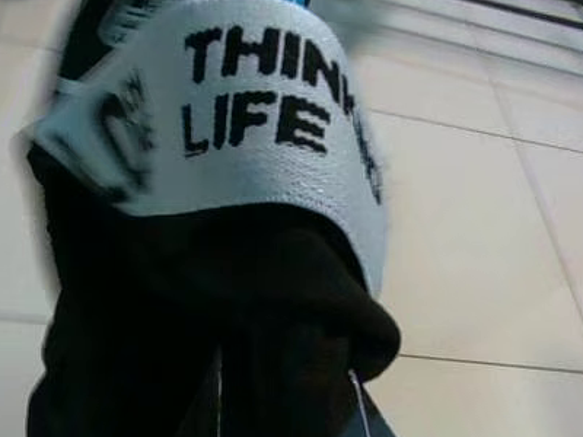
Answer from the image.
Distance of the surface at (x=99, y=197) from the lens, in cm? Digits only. 11.5
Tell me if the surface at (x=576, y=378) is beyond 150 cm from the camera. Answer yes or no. No.
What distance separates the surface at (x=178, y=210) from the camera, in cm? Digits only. 9.4
